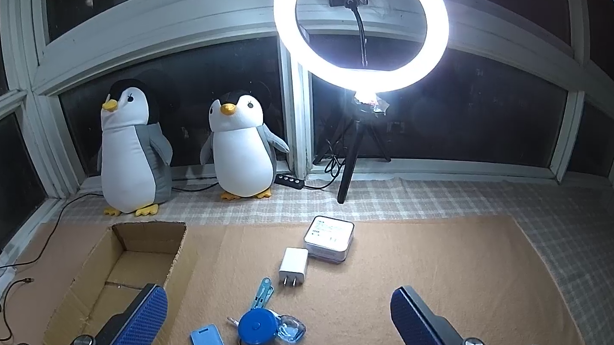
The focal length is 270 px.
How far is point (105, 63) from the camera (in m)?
0.43
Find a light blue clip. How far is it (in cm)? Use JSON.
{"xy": [263, 294], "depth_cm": 33.2}
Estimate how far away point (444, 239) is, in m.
0.40
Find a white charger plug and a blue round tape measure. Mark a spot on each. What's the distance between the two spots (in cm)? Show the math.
White charger plug: pixel (294, 263), depth ≈ 36.7 cm
Blue round tape measure: pixel (258, 323), depth ≈ 29.4 cm
Gap across the image ≈ 7.5 cm
Depth gap = 36.7 - 29.4 = 7.3 cm
Distance = √(gap across the image² + depth gap²) = √(7.5² + 7.3²) = 10.5 cm
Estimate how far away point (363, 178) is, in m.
0.57
